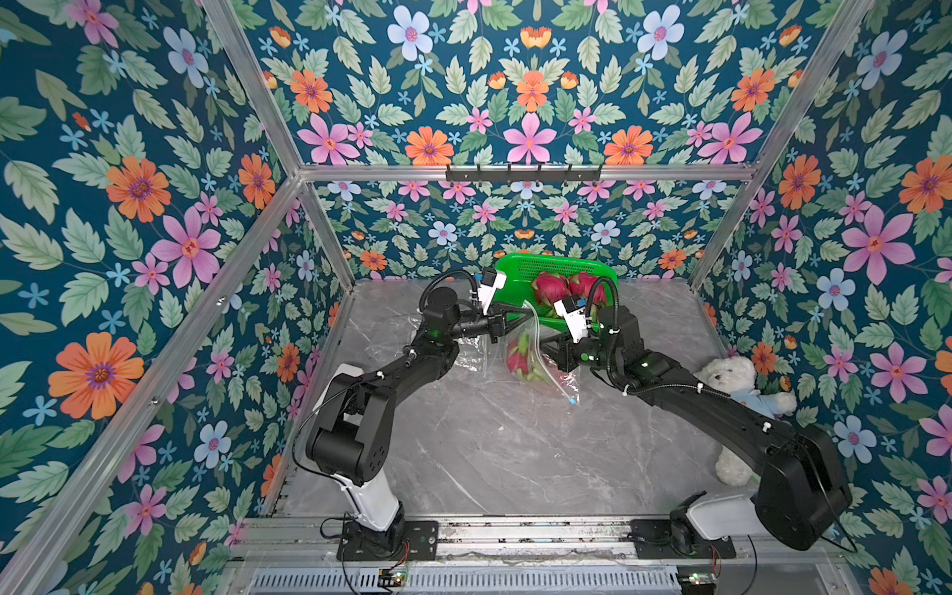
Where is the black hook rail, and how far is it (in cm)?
(508, 176), 92.9 cm
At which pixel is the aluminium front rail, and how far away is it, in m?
(272, 556), 0.741 m
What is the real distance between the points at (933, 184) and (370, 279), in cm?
132.7
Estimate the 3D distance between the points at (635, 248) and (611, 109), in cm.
45.2
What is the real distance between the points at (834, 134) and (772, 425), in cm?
67.8
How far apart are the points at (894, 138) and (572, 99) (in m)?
0.586
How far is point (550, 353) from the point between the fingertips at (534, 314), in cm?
9.0
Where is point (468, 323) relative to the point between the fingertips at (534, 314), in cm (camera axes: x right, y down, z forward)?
-13.6, 1.9, -3.6
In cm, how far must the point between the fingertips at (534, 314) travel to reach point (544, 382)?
14.7
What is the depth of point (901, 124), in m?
0.622
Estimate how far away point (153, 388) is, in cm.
54.8
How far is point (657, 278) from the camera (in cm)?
126.3
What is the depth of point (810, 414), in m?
0.818
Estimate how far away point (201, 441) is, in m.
0.683
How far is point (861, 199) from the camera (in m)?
0.690
